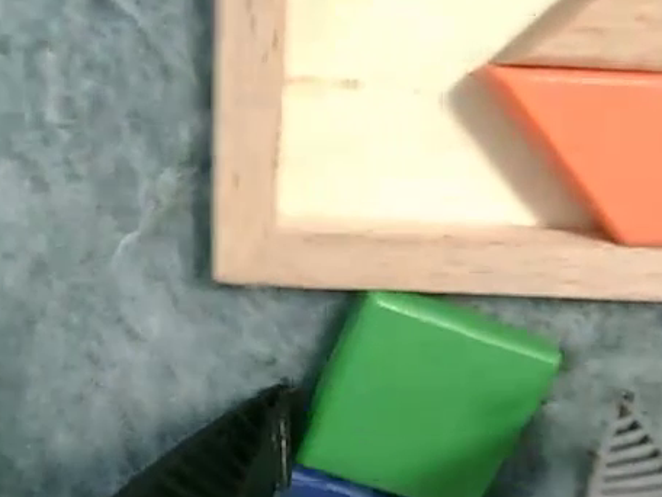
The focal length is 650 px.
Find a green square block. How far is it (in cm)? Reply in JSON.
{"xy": [431, 387], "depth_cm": 11.1}
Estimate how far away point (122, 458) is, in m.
0.127
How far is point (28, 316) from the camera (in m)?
0.115
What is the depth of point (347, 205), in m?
0.103
